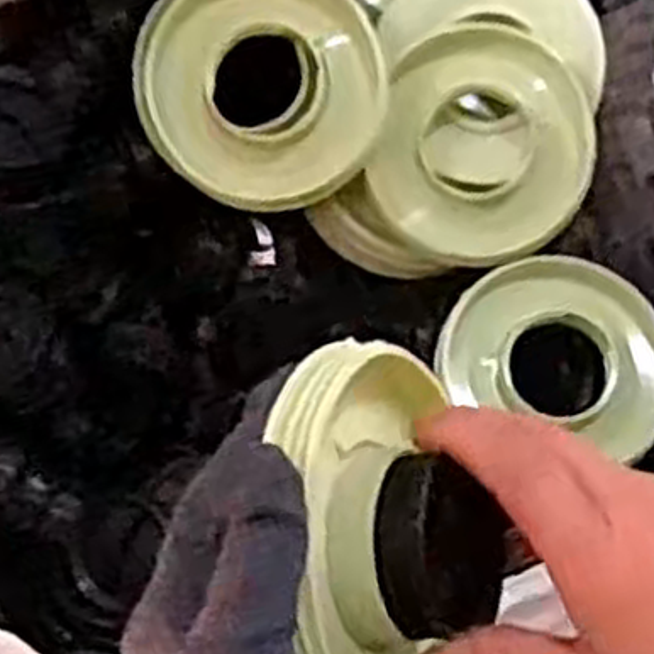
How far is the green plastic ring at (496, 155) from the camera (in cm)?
72.3
